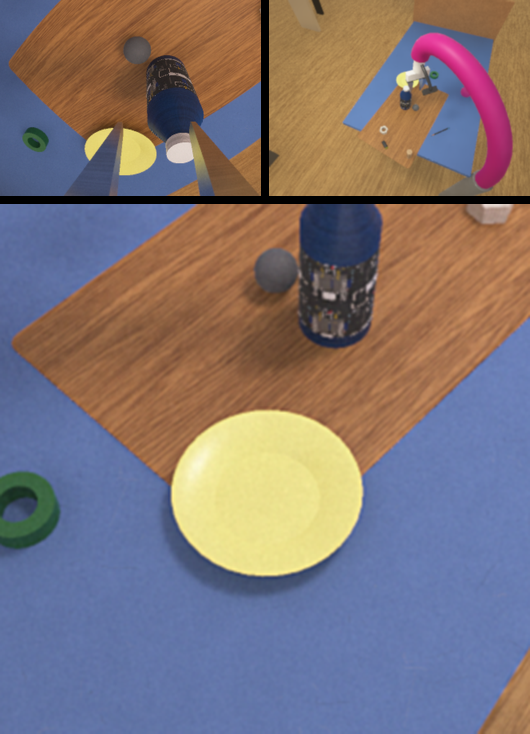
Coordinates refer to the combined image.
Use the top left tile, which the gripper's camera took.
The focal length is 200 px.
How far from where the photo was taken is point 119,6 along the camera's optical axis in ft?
0.887

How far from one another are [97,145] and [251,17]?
370mm

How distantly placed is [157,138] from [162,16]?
236mm

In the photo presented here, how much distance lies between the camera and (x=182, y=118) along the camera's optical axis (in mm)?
197

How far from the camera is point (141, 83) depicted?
33.6 centimetres

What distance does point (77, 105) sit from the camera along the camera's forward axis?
36.8 centimetres

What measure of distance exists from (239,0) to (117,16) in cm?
18.5

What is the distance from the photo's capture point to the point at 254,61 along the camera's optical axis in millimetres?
301

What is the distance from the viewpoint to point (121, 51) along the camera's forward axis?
12.11 inches

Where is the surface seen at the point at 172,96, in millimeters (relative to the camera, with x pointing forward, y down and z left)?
(209, -1, -44)

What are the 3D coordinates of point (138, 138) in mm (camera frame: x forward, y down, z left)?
(389, 78, -15)

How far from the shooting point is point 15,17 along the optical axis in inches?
11.25

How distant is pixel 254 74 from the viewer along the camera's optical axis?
314mm

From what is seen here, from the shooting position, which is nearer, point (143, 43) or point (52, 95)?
point (143, 43)

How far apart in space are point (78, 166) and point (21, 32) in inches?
12.97

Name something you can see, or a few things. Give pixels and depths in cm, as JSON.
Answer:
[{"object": "ball", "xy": [137, 50], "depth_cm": 26.5}, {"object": "plate", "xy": [132, 152], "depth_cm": 42.2}, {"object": "bottle", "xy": [171, 106], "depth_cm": 20.4}]
